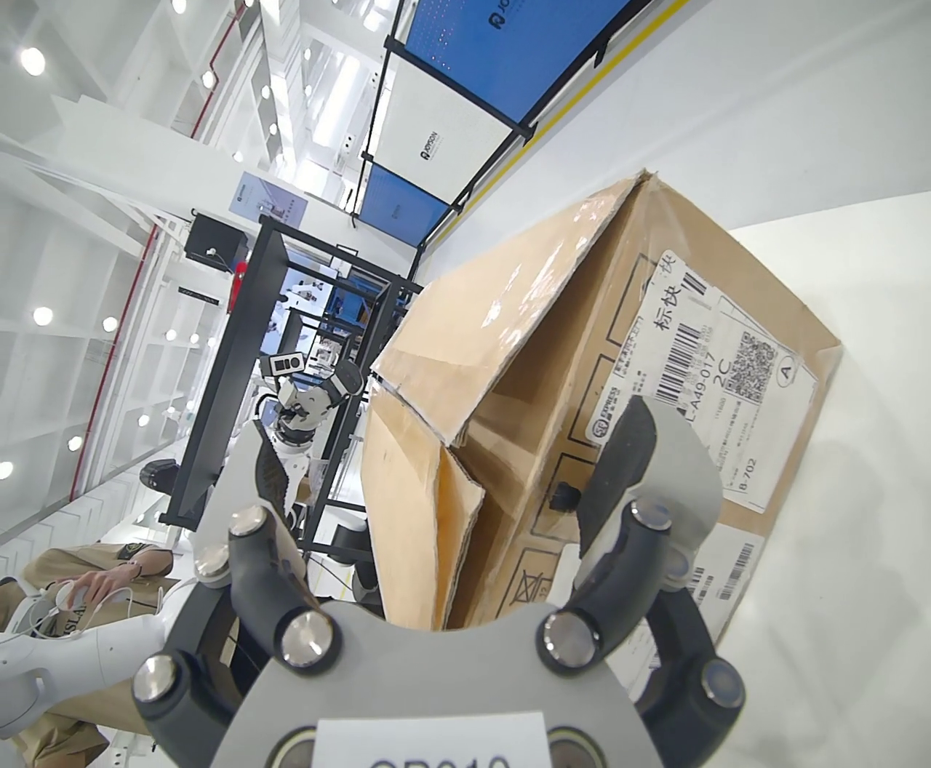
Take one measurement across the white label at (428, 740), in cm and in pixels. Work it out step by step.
Actual size ≈ 3.4 cm
Edge pixels: (316, 740), (547, 740)
Size in pixels = 547 − 316 = 231 px
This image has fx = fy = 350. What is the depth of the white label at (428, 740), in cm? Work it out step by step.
Depth = focal length × actual size / size in pixels = 350 × 3.4 / 231 = 5.2 cm
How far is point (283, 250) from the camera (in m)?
1.007
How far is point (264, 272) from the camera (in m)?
0.912
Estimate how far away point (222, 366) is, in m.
0.843
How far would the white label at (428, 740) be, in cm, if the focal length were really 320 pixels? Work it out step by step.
Depth = focal length × actual size / size in pixels = 320 × 3.4 / 231 = 4.7 cm
